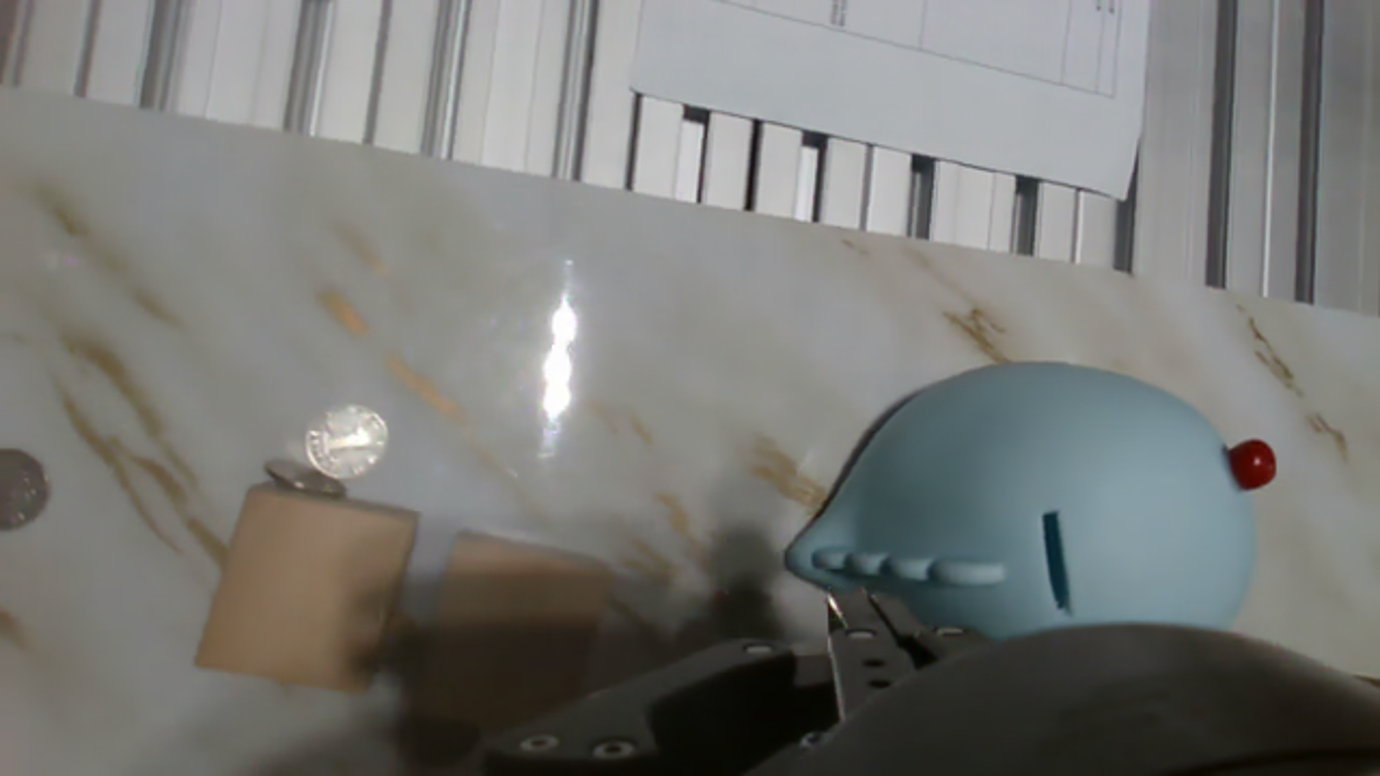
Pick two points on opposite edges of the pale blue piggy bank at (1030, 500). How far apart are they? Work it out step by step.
Physical span ~ 12.6 cm
Edges: (852, 463), (1253, 546)
Span in the image = sqrt((1253 - 852)**2 + (546 - 463)**2) = 409 px
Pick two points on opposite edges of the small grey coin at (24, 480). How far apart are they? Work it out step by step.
Physical span ~ 2.2 cm
Edges: (24, 453), (24, 524)
Span in the image = 524 - 453 = 71 px
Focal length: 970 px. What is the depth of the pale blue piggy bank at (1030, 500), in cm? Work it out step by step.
Depth = focal length * physical span / span in the image = 970 * 12.6 / 409 = 29.9 cm
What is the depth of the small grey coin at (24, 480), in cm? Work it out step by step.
Depth = focal length * physical span / span in the image = 970 * 2.2 / 71 = 30.1 cm
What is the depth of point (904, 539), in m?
0.30
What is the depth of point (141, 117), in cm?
31.8
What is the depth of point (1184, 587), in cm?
27.2
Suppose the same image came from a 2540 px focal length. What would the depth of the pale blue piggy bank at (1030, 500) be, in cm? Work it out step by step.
Depth = focal length * physical span / span in the image = 2540 * 12.6 / 409 = 78.2 cm
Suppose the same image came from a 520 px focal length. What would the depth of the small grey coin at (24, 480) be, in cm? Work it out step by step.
Depth = focal length * physical span / span in the image = 520 * 2.2 / 71 = 16.1 cm
